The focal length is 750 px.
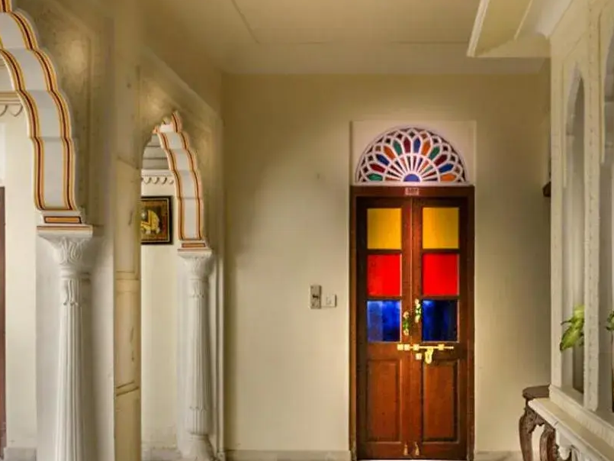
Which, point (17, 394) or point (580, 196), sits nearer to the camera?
point (580, 196)

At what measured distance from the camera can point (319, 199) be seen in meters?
6.74

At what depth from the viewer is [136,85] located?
4.58 metres

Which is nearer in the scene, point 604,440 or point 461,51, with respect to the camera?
point 604,440

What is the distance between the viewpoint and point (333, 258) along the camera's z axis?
21.9ft

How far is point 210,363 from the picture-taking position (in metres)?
6.62

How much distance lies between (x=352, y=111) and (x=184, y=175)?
1.60m

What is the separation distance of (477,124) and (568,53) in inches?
93.4

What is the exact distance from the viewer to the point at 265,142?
6.86 meters

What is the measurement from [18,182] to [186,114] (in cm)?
216

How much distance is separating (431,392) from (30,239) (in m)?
3.89

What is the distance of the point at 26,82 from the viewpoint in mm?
3889

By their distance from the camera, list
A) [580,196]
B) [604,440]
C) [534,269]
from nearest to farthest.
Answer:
[604,440]
[580,196]
[534,269]

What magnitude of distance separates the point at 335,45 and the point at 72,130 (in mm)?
2990

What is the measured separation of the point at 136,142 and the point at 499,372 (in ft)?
12.0

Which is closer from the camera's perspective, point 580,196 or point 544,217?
point 580,196

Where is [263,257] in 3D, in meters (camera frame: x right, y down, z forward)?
(-0.37, 0.25, 6.77)

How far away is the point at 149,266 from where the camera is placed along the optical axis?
7.26 metres

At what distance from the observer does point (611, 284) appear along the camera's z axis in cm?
357

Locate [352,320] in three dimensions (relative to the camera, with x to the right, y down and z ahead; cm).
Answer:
(41, 80, 662)

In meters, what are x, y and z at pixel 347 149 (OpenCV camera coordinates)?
(0.37, -0.71, 6.76)

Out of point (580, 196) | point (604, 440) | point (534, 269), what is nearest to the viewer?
point (604, 440)

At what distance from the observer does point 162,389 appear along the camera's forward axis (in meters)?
7.12
